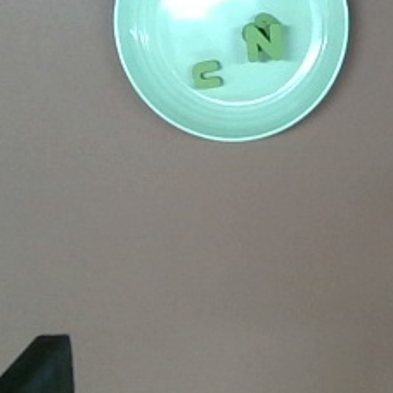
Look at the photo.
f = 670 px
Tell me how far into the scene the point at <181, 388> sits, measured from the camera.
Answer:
Roughly 68.4 cm.
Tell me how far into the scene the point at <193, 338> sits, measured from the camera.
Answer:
Roughly 66.8 cm.
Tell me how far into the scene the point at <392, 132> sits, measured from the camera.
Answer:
Roughly 57.7 cm.
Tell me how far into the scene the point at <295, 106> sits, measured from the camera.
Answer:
Roughly 57.3 cm.
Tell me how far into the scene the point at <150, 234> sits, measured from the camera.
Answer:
Roughly 64.8 cm.
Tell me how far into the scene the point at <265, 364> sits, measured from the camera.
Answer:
Roughly 66.0 cm.
